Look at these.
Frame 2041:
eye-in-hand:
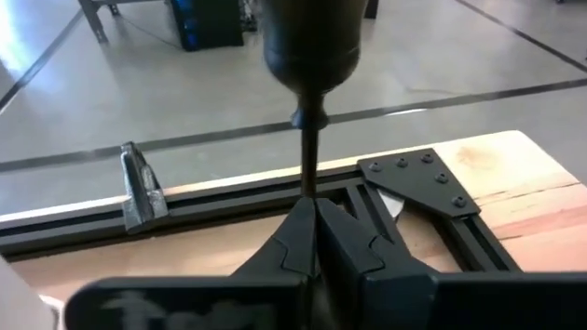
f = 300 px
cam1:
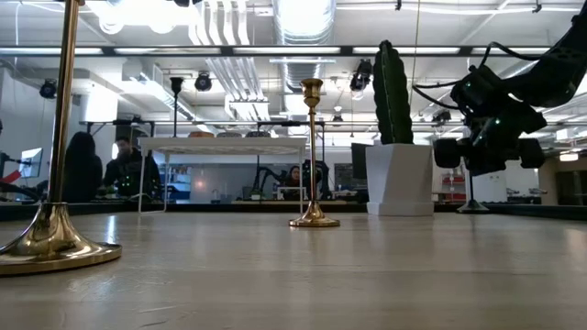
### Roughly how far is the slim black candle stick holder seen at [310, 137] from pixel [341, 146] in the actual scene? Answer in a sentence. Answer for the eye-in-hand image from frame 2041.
They're about 1.45 meters apart.

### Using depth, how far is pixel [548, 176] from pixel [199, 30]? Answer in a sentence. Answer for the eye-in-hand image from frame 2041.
They're about 2.32 meters apart.

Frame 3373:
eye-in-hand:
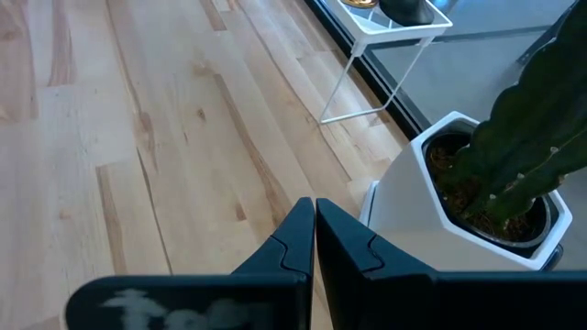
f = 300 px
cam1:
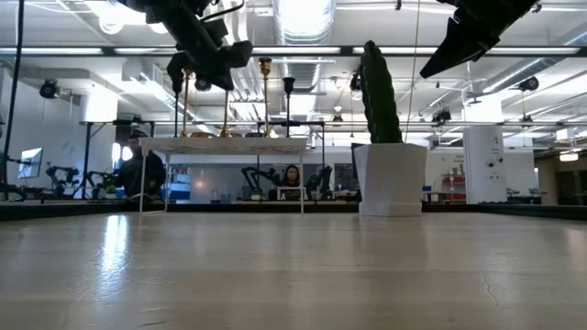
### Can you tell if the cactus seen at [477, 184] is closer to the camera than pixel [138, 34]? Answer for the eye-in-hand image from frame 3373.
Yes.

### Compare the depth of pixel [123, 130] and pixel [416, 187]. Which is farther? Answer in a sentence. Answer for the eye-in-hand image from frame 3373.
My answer is pixel [123, 130].

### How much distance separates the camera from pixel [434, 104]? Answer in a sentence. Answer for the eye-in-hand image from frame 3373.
I'd say 1.91 meters.

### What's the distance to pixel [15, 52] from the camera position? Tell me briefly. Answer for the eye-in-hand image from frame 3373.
0.37 meters.

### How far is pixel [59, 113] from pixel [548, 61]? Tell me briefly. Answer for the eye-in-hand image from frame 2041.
Around 3.19 meters.

